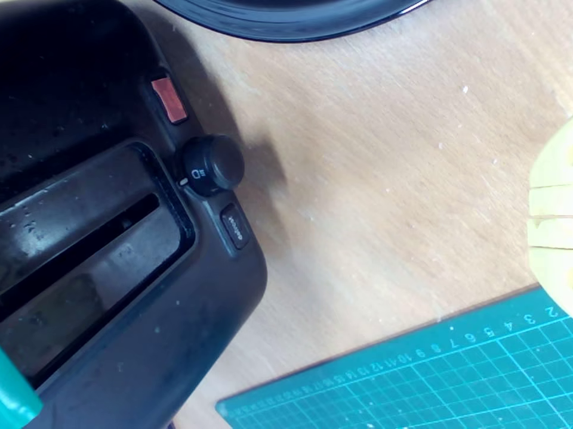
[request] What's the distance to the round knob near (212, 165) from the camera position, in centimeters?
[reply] The depth is 25.1 centimeters.
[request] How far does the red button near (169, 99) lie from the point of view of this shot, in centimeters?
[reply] It's about 26.0 centimeters away.
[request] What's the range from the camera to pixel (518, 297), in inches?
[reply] 11.5 inches.
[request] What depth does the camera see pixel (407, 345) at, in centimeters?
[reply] Its depth is about 35.3 centimeters.
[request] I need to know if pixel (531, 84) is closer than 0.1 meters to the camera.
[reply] No.
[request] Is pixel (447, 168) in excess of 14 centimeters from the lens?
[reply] Yes.
